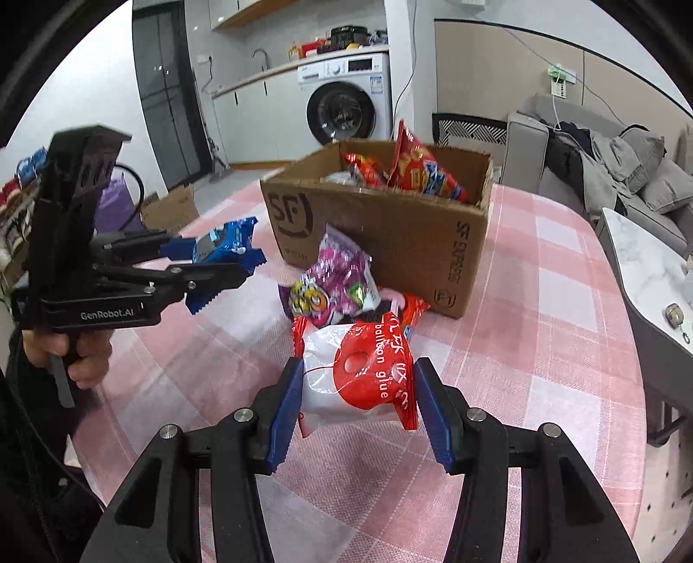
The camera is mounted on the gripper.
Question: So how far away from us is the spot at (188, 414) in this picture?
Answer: 19.6 cm

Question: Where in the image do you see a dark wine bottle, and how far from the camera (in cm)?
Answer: This photo doesn't show any dark wine bottle.

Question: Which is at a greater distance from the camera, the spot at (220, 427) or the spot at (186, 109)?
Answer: The spot at (186, 109)

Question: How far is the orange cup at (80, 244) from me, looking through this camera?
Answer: I can't see the orange cup here.

